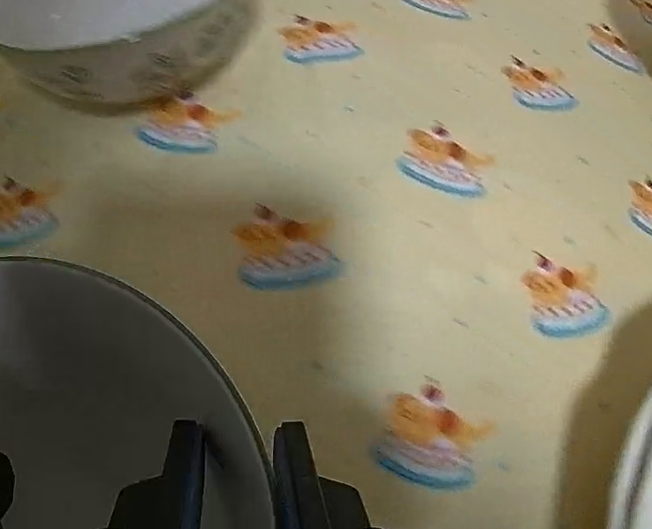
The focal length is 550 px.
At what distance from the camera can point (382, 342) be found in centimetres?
19.4

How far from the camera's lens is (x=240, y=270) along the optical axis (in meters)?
0.20

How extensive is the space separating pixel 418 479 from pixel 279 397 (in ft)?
0.18

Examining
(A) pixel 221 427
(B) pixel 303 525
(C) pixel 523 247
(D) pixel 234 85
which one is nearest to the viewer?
(B) pixel 303 525

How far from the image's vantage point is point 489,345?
197 millimetres

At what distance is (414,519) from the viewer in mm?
168

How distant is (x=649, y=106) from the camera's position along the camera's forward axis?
10.47 inches

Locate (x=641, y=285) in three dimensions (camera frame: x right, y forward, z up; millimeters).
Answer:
(143, 215, -7)

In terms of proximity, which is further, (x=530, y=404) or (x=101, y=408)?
(x=530, y=404)

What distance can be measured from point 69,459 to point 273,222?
0.384 ft

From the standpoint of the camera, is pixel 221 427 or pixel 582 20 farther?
pixel 582 20

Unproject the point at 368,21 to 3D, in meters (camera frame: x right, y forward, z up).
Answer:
(0.026, 0.266, 0.127)

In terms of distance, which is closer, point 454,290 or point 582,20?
point 454,290

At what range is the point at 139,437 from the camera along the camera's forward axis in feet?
0.40

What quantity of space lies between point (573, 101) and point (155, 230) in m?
0.22

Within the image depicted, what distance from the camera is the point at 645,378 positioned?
0.20 m

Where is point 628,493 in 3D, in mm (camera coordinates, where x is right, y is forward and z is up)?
(99, 143, -69)

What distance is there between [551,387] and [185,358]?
0.478 ft

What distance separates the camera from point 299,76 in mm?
244

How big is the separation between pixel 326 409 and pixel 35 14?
0.21 meters

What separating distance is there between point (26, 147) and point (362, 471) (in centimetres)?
19.8

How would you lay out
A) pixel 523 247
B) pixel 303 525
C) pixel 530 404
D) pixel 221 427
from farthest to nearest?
pixel 523 247
pixel 530 404
pixel 221 427
pixel 303 525

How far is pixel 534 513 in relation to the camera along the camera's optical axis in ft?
0.56
